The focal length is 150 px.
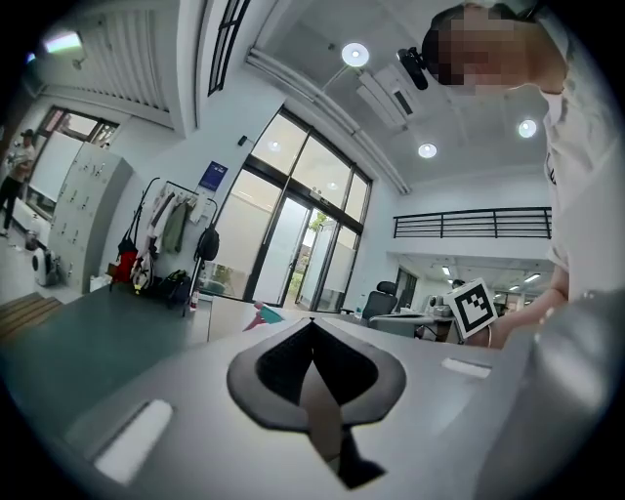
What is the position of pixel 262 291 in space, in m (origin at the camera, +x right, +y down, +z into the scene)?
(-0.970, 0.870, 2.704)

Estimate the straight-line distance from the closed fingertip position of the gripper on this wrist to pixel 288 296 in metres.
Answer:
3.56

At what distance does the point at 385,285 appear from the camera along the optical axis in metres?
2.00

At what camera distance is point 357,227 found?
4068mm

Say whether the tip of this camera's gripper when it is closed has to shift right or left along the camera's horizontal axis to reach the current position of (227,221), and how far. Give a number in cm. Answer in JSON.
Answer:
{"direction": "left", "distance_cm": 146.6}

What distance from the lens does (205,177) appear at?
5.910ft

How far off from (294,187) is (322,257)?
1.76m

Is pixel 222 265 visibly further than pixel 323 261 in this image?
No

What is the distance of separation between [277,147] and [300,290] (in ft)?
11.11

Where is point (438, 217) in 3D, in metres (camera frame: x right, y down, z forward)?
(3.798, -0.881, 3.604)

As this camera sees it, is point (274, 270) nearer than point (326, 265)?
Yes

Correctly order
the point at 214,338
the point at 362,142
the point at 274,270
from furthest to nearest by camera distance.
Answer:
1. the point at 362,142
2. the point at 274,270
3. the point at 214,338

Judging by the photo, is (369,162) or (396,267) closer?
(369,162)

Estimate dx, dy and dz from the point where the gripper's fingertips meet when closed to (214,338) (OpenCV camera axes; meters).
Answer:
(-0.293, 0.215, 0.233)

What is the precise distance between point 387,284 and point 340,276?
189.7 centimetres

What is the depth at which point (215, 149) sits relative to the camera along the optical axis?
1834mm

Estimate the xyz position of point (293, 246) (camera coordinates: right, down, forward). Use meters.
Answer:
(-0.398, 0.000, 3.062)

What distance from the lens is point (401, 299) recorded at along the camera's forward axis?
19.417 ft

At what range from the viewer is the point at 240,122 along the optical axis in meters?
2.00

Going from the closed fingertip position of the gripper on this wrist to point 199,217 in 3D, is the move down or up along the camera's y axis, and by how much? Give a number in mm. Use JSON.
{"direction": "up", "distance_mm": 439}

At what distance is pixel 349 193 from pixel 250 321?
398.8 centimetres

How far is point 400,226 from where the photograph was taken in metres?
4.57

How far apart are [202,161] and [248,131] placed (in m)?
0.99

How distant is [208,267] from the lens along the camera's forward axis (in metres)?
2.17

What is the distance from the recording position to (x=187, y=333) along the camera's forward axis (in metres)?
1.08

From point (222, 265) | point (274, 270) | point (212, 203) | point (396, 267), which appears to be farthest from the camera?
point (396, 267)

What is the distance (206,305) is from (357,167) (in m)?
5.05
